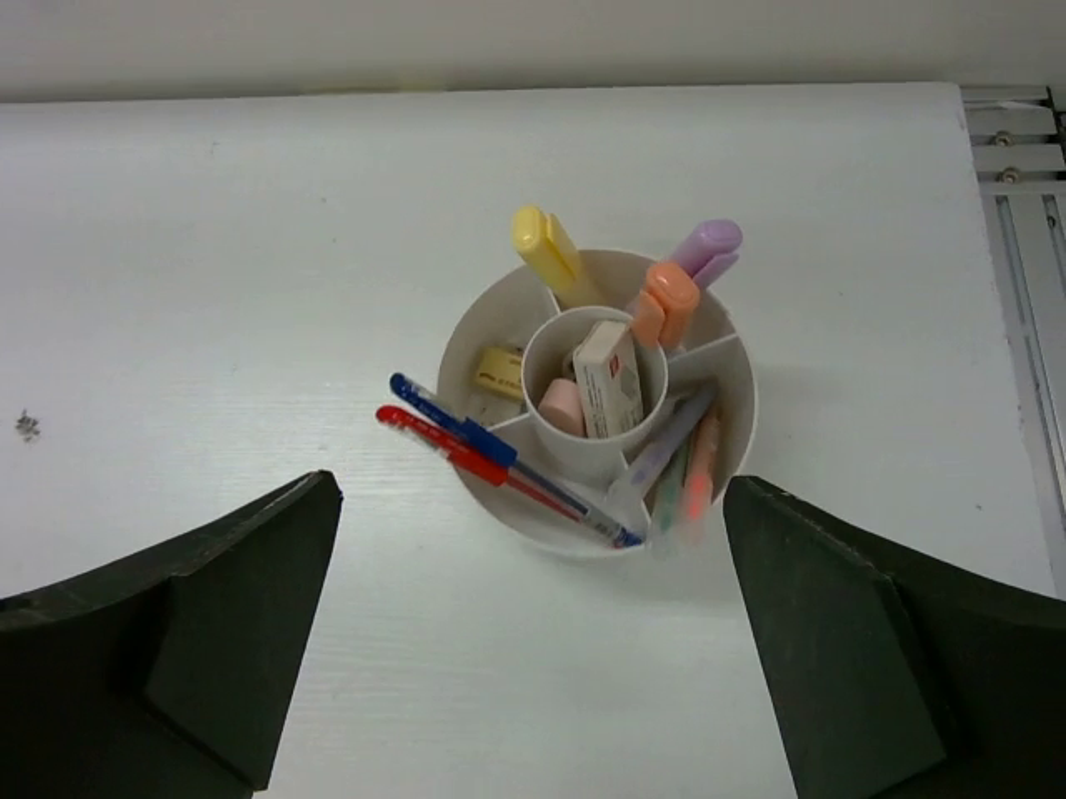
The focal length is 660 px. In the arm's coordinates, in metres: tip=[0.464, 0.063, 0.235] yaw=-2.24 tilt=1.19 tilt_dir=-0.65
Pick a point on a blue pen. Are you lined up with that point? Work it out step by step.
Blue pen: at (602, 525)
Going straight down, the gripper lands at: (560, 567)
Error right in the picture ~ 0.021 m
Error up in the picture ~ 0.013 m
Picture right, in the arm's axes = (cos(yaw), sin(yaw)) = (cos(-2.24), sin(-2.24)) = (-0.620, -0.784)
Picture up, in the arm's axes = (-sin(yaw), cos(yaw)) = (0.784, -0.620)
Move = error right * picture right + error up * picture up = 0.021 * (-0.620, -0.784) + 0.013 * (0.784, -0.620) = (-0.003, -0.025) m
New position = tip + move = (0.464, 0.063) + (-0.003, -0.025) = (0.461, 0.038) m
Length of the move = sqrt((-0.003)**2 + (-0.025)**2) = 0.025 m
Lined up (within 0.02 m)? 0.025 >= 0.02, so no
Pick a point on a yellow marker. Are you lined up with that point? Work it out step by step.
Yellow marker: at (542, 242)
Going straight down, the gripper lands at: (560, 567)
Error right in the picture ~ -0.001 m
Error up in the picture ~ 0.122 m
Picture right, in the arm's axes = (cos(yaw), sin(yaw)) = (cos(-2.24), sin(-2.24)) = (-0.620, -0.784)
Picture up, in the arm's axes = (-sin(yaw), cos(yaw)) = (0.784, -0.620)
Move = error right * picture right + error up * picture up = -0.001 * (-0.620, -0.784) + 0.122 * (0.784, -0.620) = (0.096, -0.075) m
New position = tip + move = (0.464, 0.063) + (0.096, -0.075) = (0.560, -0.012) m
Length of the move = sqrt(0.096**2 + (-0.075)**2) = 0.122 m
Lined up (within 0.02 m)? 0.122 >= 0.02, so no
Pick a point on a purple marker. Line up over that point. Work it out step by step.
Purple marker: at (717, 237)
Going straight down, the gripper lands at: (560, 567)
Error right in the picture ~ 0.070 m
Error up in the picture ~ 0.118 m
Picture right, in the arm's axes = (cos(yaw), sin(yaw)) = (cos(-2.24), sin(-2.24)) = (-0.620, -0.784)
Picture up, in the arm's axes = (-sin(yaw), cos(yaw)) = (0.784, -0.620)
Move = error right * picture right + error up * picture up = 0.070 * (-0.620, -0.784) + 0.118 * (0.784, -0.620) = (0.049, -0.128) m
New position = tip + move = (0.464, 0.063) + (0.049, -0.128) = (0.513, -0.065) m
Length of the move = sqrt(0.049**2 + (-0.128)**2) = 0.137 m
Lined up already (within 0.02 m)? 0.137 >= 0.02, so no
